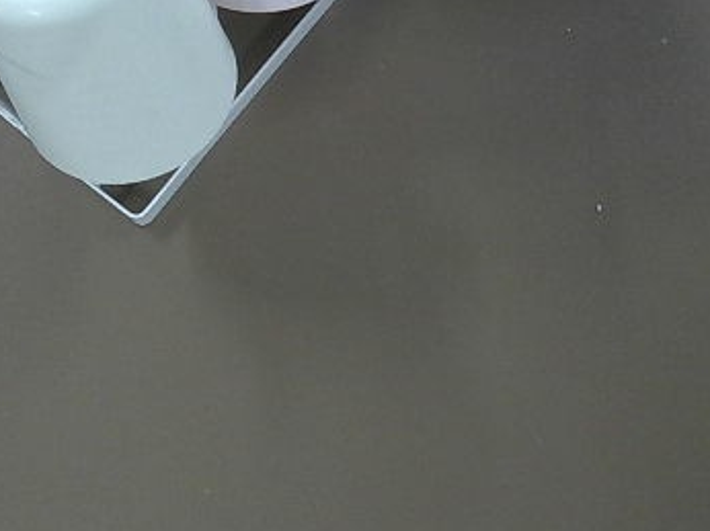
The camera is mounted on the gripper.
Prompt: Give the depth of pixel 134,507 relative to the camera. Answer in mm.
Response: About 376 millimetres

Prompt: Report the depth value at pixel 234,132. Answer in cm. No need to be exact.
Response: About 40 centimetres

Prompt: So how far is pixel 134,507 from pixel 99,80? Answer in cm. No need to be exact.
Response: About 19 centimetres

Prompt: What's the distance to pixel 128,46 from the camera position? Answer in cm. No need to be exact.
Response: About 26 centimetres

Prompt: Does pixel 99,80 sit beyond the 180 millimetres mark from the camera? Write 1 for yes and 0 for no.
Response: 1

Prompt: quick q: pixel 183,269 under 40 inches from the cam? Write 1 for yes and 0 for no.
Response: 1

